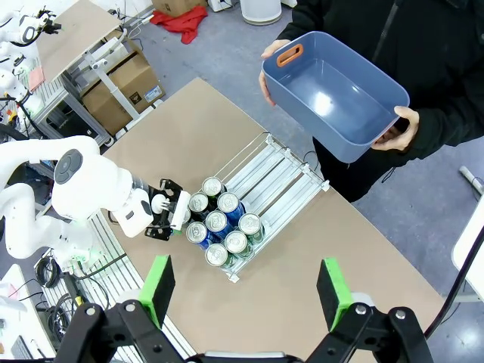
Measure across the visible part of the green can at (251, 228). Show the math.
Real span ≈ 4.6 cm
Edge pixels: (245, 234), (261, 222)
Apparent span = sqrt((261 - 245)^2 + (234 - 222)^2) = 20 px
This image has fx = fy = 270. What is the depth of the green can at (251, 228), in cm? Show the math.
Depth = focal length * real span / apparent span = 270 * 4.6 / 20 = 62.1 cm
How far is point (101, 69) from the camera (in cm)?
148.6
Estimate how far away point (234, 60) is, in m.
2.180
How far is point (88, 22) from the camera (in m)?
1.441
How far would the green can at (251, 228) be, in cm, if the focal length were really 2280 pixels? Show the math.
Depth = focal length * real span / apparent span = 2280 * 4.6 / 20 = 524.4 cm
